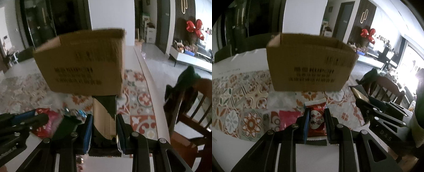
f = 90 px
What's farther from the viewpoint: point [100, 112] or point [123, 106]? Point [123, 106].
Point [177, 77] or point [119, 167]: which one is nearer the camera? Point [119, 167].
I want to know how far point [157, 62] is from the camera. About 1858 millimetres.
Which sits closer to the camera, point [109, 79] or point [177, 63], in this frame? Point [109, 79].
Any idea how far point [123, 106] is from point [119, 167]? About 145 millimetres.
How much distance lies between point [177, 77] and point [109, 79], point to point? About 1853 millimetres.
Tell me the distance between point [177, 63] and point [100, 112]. About 2587 millimetres.
